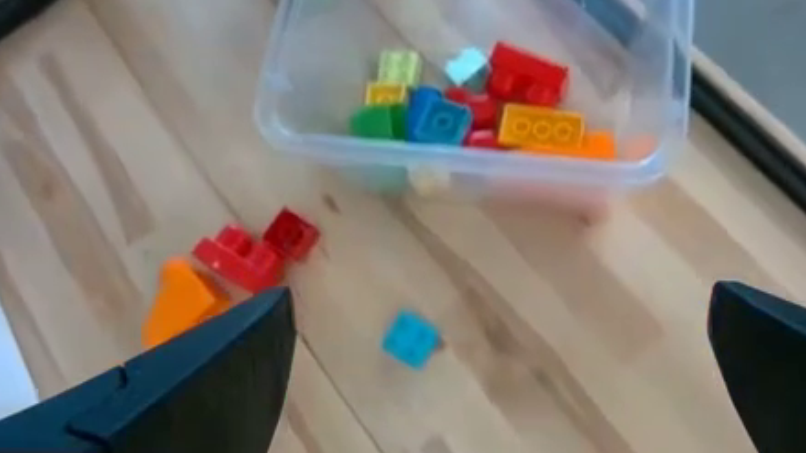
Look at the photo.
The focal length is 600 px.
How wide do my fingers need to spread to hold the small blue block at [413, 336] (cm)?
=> about 3.5 centimetres
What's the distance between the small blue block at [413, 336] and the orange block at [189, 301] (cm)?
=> about 17.5 centimetres
